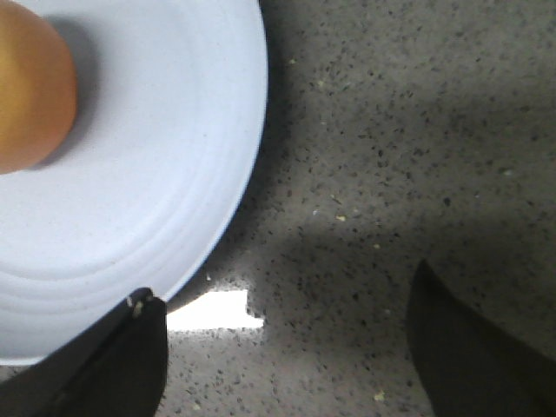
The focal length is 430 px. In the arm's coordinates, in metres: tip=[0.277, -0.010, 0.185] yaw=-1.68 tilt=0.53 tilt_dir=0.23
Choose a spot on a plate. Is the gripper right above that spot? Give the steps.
Plate: pixel (128, 208)
Going straight down, the gripper lands at: (317, 293)
Gap right in the picture ≈ -0.088 m
Gap up in the picture ≈ 0.041 m
Picture right, in the arm's axes = (cos(yaw), sin(yaw)) = (cos(-1.68), sin(-1.68)) = (-0.109, -0.994)
Picture up, in the arm's axes = (-sin(yaw), cos(yaw)) = (0.994, -0.109)
Move = gap right × picture right + gap up × picture up = -0.088 × (-0.109, -0.994) + 0.041 × (0.994, -0.109) = (0.050, 0.083) m
New position = tip + move = (0.277, -0.010) + (0.050, 0.083) = (0.327, 0.073) m
Distance to move = √(0.050² + 0.083²) = 0.097 m
Lined up (within 0.02 m)? 0.097 ≥ 0.02, so no
